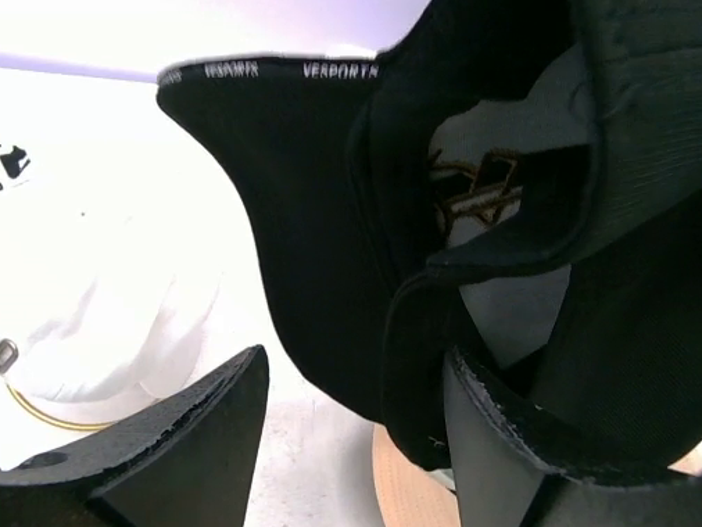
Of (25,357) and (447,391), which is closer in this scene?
(447,391)

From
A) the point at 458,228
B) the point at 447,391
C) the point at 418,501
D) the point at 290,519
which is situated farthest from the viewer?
the point at 290,519

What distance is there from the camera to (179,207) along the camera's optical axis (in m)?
0.314

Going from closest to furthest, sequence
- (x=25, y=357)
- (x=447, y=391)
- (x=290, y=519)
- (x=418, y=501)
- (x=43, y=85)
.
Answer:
1. (x=447, y=391)
2. (x=25, y=357)
3. (x=418, y=501)
4. (x=290, y=519)
5. (x=43, y=85)

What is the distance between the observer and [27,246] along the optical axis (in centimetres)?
27.2

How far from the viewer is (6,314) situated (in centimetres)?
27.6

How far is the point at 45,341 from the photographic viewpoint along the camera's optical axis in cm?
28.7

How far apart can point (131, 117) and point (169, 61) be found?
0.086 metres

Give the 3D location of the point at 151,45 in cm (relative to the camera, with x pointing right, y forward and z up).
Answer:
(-22.1, 62.7, 24.2)

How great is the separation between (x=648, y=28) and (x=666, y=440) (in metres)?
0.127

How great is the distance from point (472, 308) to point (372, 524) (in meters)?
0.386

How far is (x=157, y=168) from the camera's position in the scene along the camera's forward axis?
12.18 inches

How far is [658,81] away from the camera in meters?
0.083

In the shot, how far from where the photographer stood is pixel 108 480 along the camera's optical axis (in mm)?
64

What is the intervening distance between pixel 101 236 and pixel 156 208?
3.2 cm

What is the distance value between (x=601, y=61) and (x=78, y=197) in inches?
10.26

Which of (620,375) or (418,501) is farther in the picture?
(418,501)

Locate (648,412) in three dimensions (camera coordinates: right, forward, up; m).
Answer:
(0.089, 0.157, -0.045)

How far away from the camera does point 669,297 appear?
15.0cm

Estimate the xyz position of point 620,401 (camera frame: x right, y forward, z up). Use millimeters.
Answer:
(81, 156, -41)

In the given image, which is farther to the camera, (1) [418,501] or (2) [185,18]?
(2) [185,18]

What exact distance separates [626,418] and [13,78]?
664mm

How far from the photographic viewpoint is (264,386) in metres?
0.142
